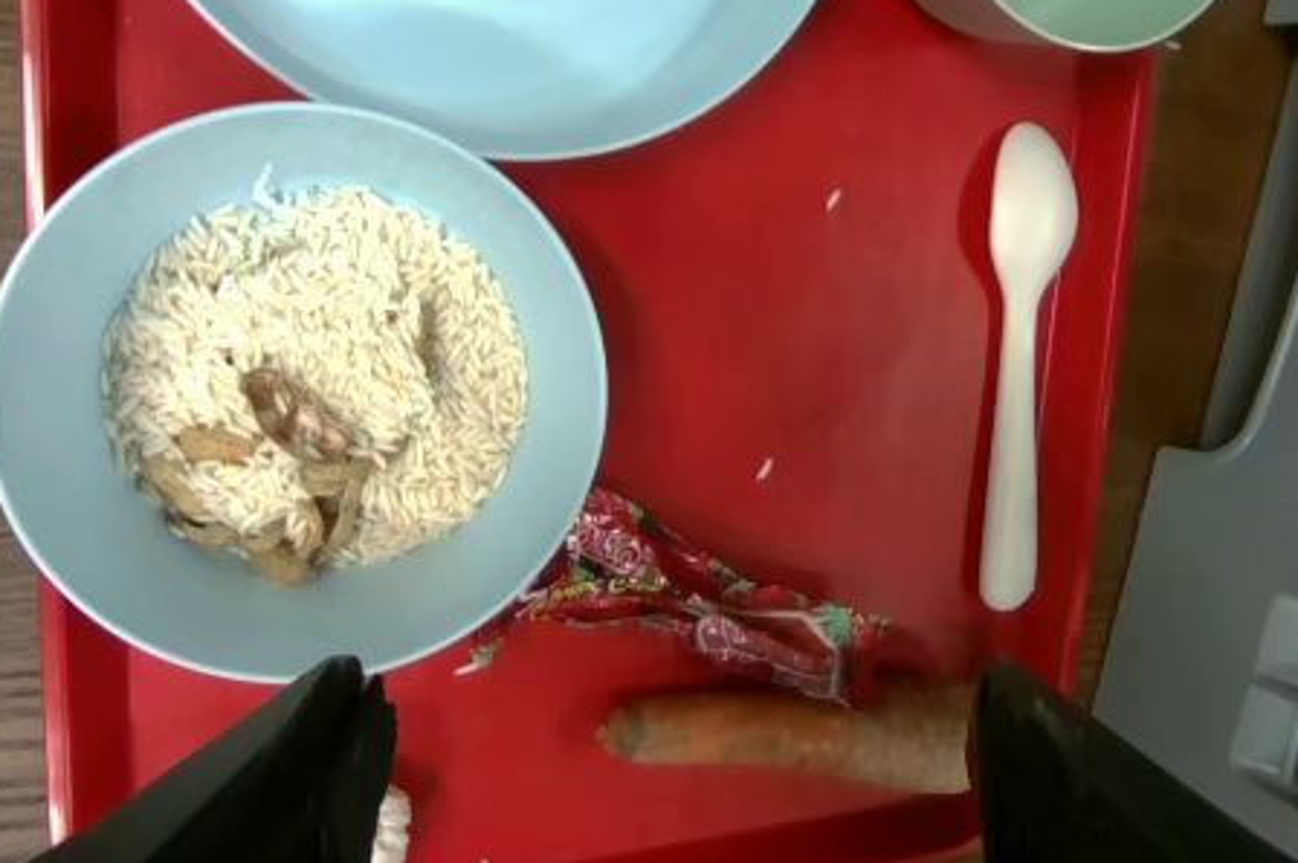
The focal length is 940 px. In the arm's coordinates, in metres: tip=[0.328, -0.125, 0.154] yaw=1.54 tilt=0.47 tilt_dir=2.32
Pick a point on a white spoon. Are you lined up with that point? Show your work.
White spoon: at (1035, 195)
Spot straight below the gripper: (471, 436)
Offset right in the picture ≈ 0.176 m
Offset up in the picture ≈ 0.064 m
Picture right, in the arm's axes = (cos(yaw), sin(yaw)) = (cos(1.54), sin(1.54)) = (0.031, 1.000)
Picture up, in the arm's axes = (-sin(yaw), cos(yaw)) = (-1.000, 0.031)
Move = offset right * picture right + offset up * picture up = 0.176 * (0.031, 1.000) + 0.064 * (-1.000, 0.031) = (-0.059, 0.178) m
Target = tip + move = (0.328, -0.125) + (-0.059, 0.178) = (0.269, 0.053) m
Distance to move = sqrt((-0.059)^2 + 0.178^2) = 0.188 m
Lined up (within 0.02 m)? 0.188 >= 0.02, so no
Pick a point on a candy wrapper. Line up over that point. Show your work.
Candy wrapper: at (630, 577)
Spot straight below the gripper: (471, 436)
Offset right in the picture ≈ 0.045 m
Offset up in the picture ≈ -0.046 m
Picture right, in the arm's axes = (cos(yaw), sin(yaw)) = (cos(1.54), sin(1.54)) = (0.031, 1.000)
Picture up, in the arm's axes = (-sin(yaw), cos(yaw)) = (-1.000, 0.031)
Move = offset right * picture right + offset up * picture up = 0.045 * (0.031, 1.000) + (-0.046) * (-1.000, 0.031) = (0.047, 0.044) m
Target = tip + move = (0.328, -0.125) + (0.047, 0.044) = (0.375, -0.081) m
Distance to move = sqrt(0.047^2 + 0.044^2) = 0.064 m
Lined up already (within 0.02 m)? 0.064 >= 0.02, so no
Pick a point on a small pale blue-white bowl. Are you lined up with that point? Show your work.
Small pale blue-white bowl: at (178, 600)
Spot straight below the gripper: (471, 436)
Offset right in the picture ≈ -0.064 m
Offset up in the picture ≈ -0.029 m
Picture right, in the arm's axes = (cos(yaw), sin(yaw)) = (cos(1.54), sin(1.54)) = (0.031, 1.000)
Picture up, in the arm's axes = (-sin(yaw), cos(yaw)) = (-1.000, 0.031)
Move = offset right * picture right + offset up * picture up = -0.064 * (0.031, 1.000) + (-0.029) * (-1.000, 0.031) = (0.027, -0.065) m
Target = tip + move = (0.328, -0.125) + (0.027, -0.065) = (0.355, -0.190) m
Distance to move = sqrt(0.027^2 + (-0.065)^2) = 0.070 m
Lined up (within 0.02 m)? 0.070 >= 0.02, so no
